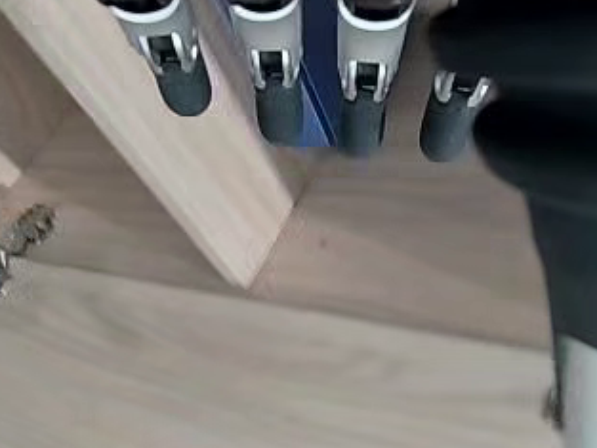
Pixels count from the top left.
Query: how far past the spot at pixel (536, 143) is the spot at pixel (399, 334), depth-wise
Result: 34.7cm
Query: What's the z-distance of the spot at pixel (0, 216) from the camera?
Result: 65.5cm
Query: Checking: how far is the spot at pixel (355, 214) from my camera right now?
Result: 48.9cm
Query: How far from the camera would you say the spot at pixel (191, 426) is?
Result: 43.3cm
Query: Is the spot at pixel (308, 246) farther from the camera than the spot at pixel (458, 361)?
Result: Yes
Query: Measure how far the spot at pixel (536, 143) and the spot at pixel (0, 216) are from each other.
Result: 68.4cm
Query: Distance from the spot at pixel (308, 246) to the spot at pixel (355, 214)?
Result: 4.7cm
